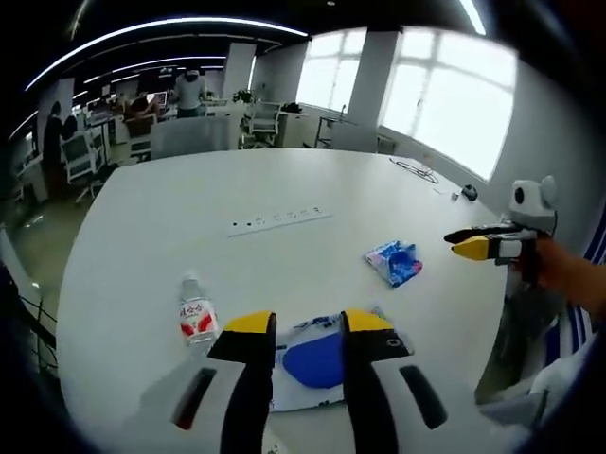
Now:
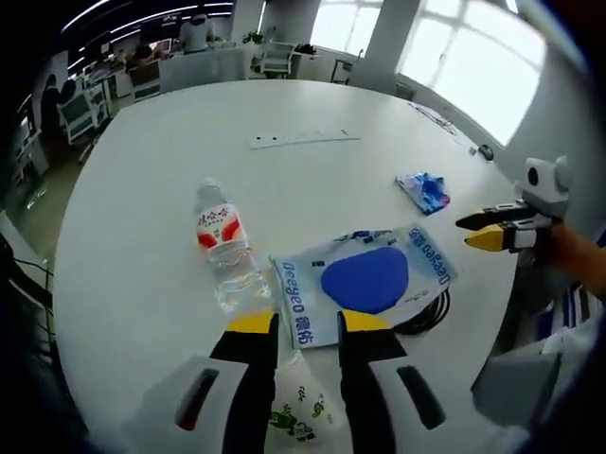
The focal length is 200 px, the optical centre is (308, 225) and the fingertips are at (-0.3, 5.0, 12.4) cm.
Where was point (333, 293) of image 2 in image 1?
[294, 372]
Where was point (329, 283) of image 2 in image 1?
[290, 364]
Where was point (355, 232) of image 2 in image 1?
[315, 318]
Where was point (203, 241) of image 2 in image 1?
[184, 330]
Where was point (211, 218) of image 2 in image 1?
[190, 312]
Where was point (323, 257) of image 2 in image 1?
[285, 342]
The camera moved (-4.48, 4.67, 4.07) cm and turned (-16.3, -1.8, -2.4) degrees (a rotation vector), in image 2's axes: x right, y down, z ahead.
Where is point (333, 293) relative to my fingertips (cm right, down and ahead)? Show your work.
Same point in image 1: (294, 372)
Lens distortion: too large to triangulate
Depth ≈ 20.3 cm
Right of the camera ≈ 2.7 cm
Down from the camera ≈ 7.3 cm
From the fingertips = (right, down, depth) − fingertips = (2.7, 7.3, 20.3) − (-0.3, 5.0, 12.4) = (3.0, 2.3, 7.9) cm
Would closing now pinch that exact spot? no
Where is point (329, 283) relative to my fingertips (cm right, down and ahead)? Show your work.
Same point in image 1: (290, 364)
Lens distortion: too large to triangulate
Depth ≈ 21.1 cm
Right of the camera ≈ 2.3 cm
Down from the camera ≈ 6.3 cm
From the fingertips = (right, down, depth) − fingertips = (2.3, 6.3, 21.1) − (-0.3, 5.0, 12.4) = (2.6, 1.3, 8.7) cm
Would closing now pinch that exact spot? no
